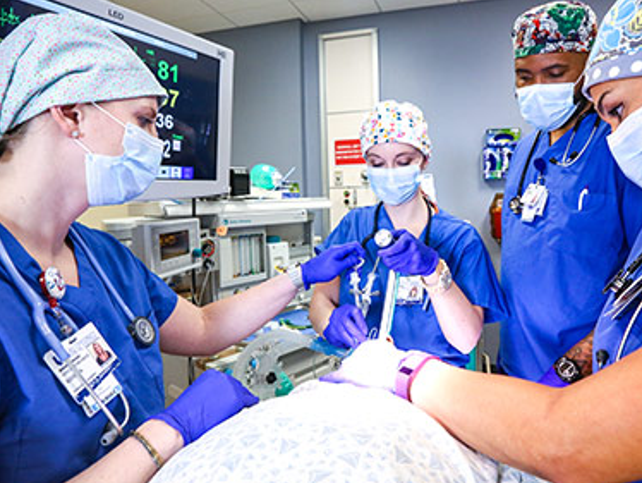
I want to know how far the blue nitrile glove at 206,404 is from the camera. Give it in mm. 724 millimetres
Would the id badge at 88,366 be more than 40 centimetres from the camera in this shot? Yes
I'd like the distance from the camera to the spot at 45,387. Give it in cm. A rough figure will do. 61 centimetres
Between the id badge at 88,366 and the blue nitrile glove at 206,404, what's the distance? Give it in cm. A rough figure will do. 17 centimetres
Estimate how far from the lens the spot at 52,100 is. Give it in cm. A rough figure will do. 70 centimetres
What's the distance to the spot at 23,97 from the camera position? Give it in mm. 684 millimetres
